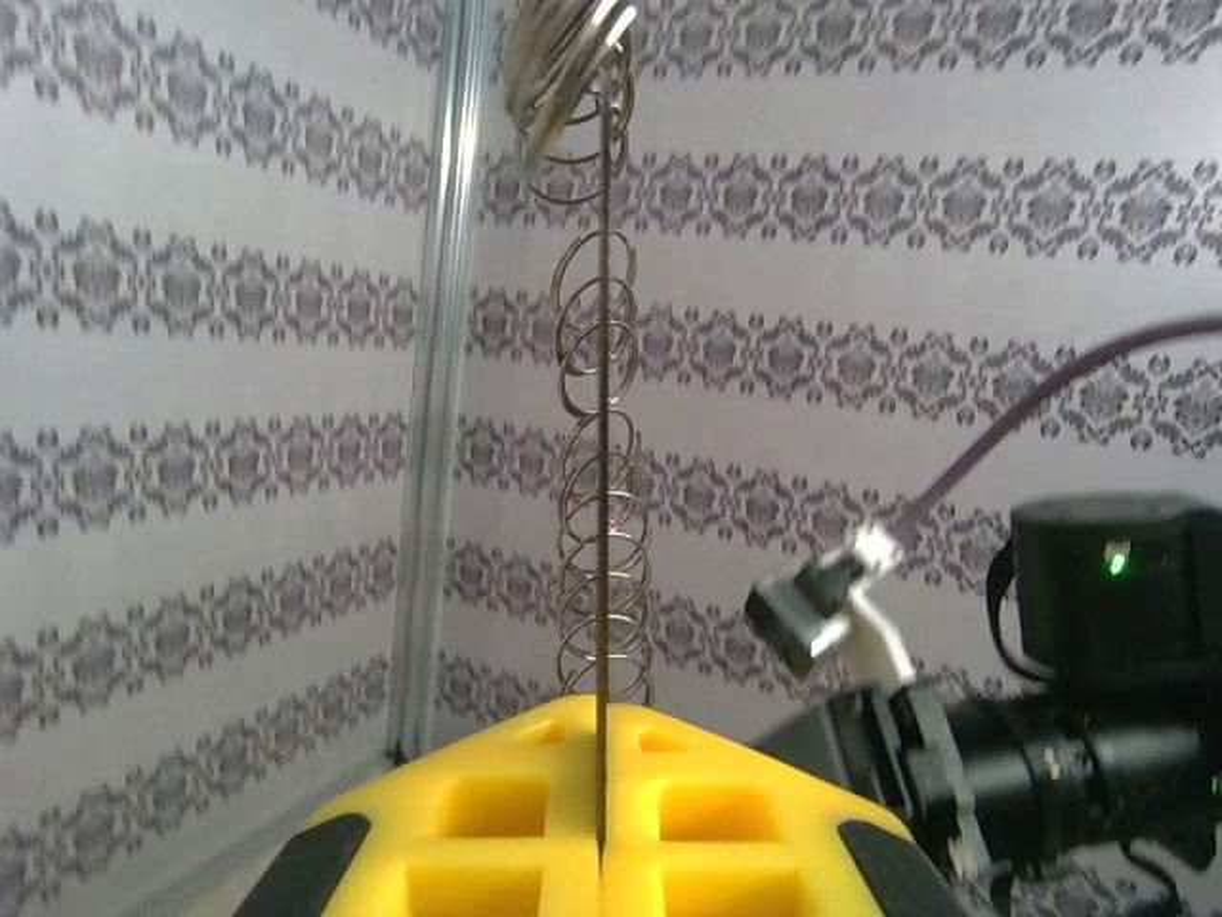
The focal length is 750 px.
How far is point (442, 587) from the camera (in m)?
0.839
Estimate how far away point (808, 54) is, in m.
0.617
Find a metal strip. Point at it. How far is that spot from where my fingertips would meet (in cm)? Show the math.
Where the fingertips would meet: pixel (604, 739), depth ≈ 9.4 cm
Metal strip: pixel (468, 46), depth ≈ 73.5 cm
Forward = object depth - fingertip depth = 73.5 - 9.4 = 64.1 cm
Right of the fingertips ≈ -12.8 cm
Down from the fingertips ≈ -44.6 cm
Distance = sqrt(forward^2 + right^2 + down^2) = sqrt(64.1^2 + (-12.8)^2 + (-44.6)^2) = 79.1 cm
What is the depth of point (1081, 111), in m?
0.543
